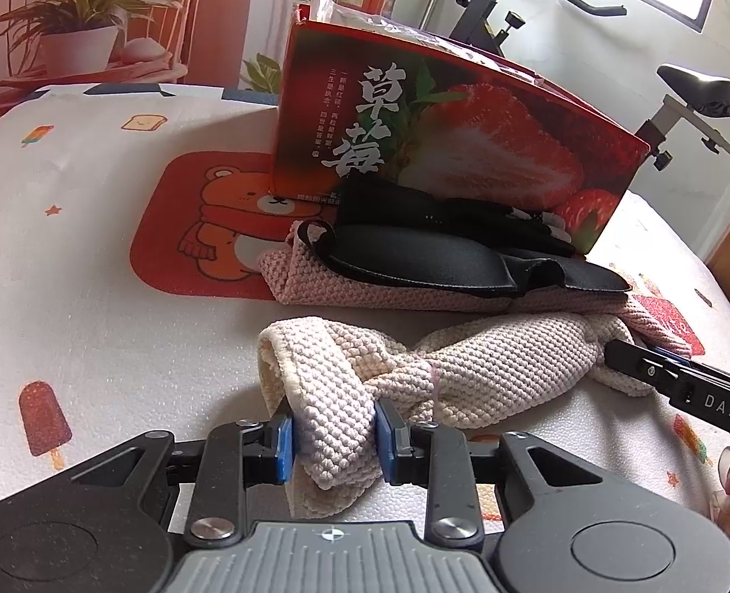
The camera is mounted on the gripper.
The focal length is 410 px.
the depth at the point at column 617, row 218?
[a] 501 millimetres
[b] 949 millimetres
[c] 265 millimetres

a

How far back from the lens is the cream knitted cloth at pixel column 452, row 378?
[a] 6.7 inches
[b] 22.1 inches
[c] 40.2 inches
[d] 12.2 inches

a

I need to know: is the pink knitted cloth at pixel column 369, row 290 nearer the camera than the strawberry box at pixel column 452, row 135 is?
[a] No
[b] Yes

b

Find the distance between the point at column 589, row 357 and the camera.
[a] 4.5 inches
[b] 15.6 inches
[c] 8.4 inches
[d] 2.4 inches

c

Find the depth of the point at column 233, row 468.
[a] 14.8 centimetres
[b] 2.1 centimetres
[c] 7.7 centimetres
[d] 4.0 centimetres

c

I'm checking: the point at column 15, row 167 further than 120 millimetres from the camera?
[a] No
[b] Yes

b

